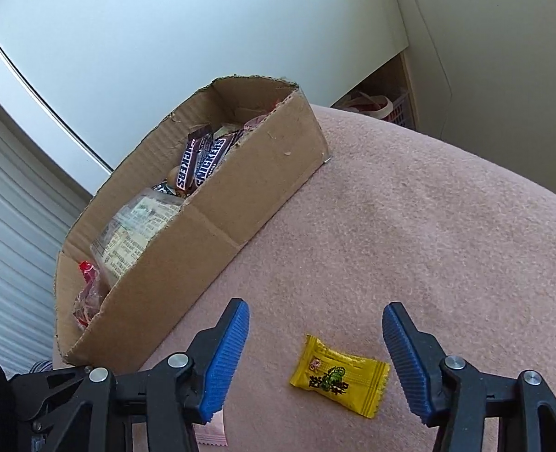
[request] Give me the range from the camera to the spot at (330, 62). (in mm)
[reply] 435
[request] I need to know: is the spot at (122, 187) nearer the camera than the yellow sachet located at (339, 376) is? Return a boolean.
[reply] False
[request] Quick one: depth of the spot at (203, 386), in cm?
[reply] 6.9
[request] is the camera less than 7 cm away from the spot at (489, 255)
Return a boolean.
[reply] False
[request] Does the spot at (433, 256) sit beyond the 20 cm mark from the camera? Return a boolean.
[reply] False
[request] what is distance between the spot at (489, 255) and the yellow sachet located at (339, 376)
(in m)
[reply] 0.096
